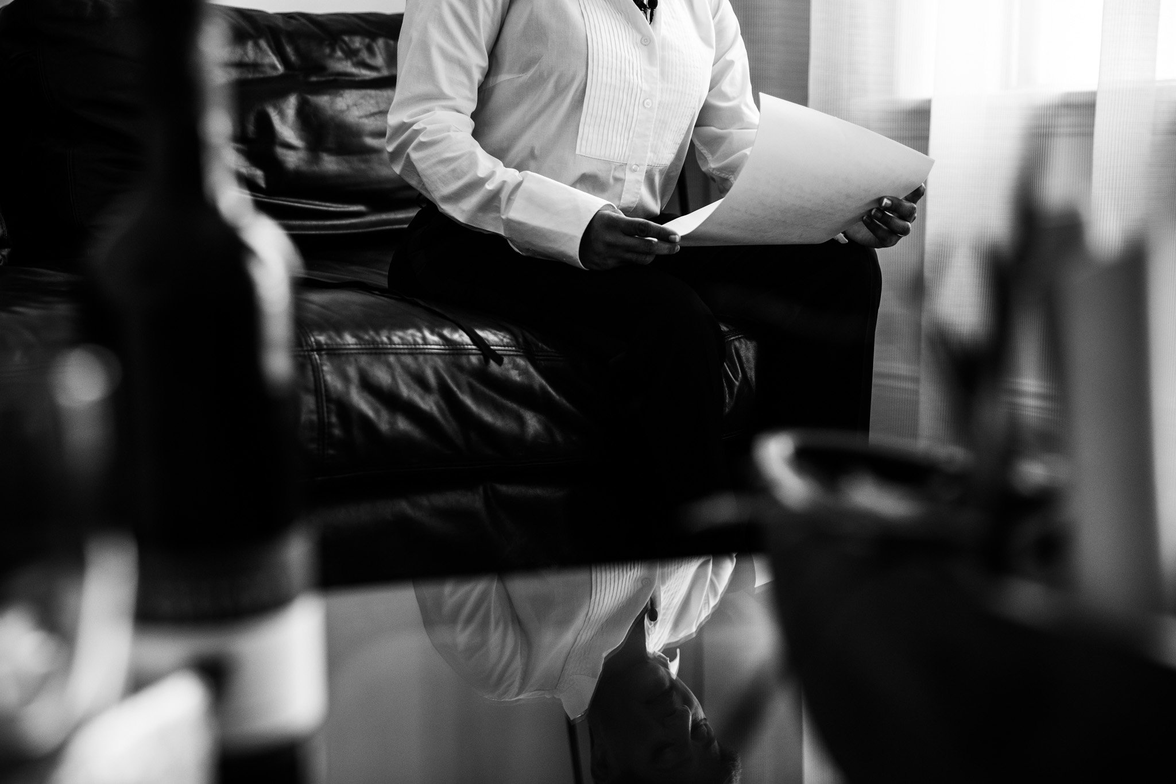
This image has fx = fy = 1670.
| the black trousers depth from viewpoint (metres) | 1.79 |
| the shirt cuff at (x=549, y=219) distance from lens (metres) | 1.83 |
| viewer distance to the leather sofa cushion at (x=449, y=390) (metres) | 1.80 |
| point-to-point distance the black trousers at (x=679, y=335)–the folded paper letter at (x=804, y=180) (metres) | 0.21 |
| deeper of the spot at (x=797, y=504) and the spot at (x=398, y=367) | spot at (x=398, y=367) |
| the folded paper letter compared to the spot at (x=250, y=396), nearer | spot at (x=250, y=396) |
